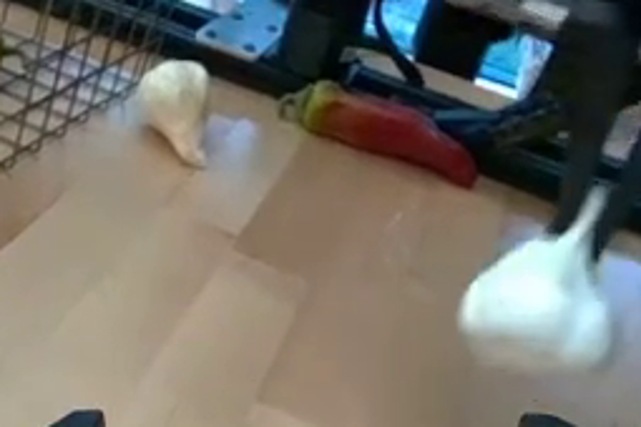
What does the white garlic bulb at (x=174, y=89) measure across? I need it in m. 0.039m
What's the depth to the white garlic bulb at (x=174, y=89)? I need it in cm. 50.0cm
